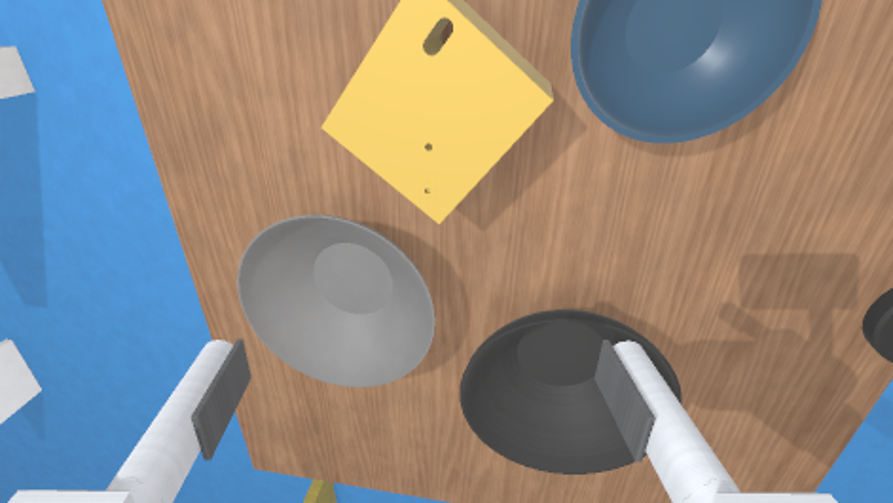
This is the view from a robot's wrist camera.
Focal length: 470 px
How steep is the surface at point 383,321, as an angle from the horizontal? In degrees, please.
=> ~39 deg
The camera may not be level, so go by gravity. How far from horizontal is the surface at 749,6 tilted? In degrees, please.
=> ~33 deg
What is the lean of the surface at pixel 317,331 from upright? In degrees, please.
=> ~47 deg
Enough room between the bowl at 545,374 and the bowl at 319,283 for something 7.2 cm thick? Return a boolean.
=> false
